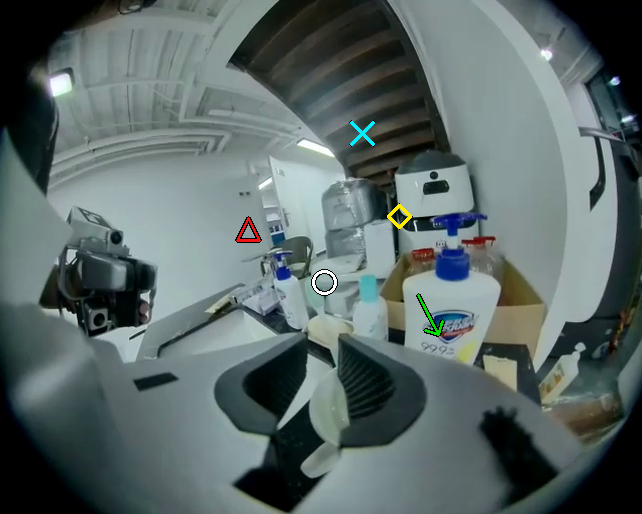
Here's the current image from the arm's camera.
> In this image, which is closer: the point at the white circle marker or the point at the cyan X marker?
The point at the white circle marker
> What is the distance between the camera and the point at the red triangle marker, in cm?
225.0 cm
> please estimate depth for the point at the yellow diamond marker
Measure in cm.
102.1 cm
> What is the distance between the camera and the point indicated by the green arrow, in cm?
10.9 cm
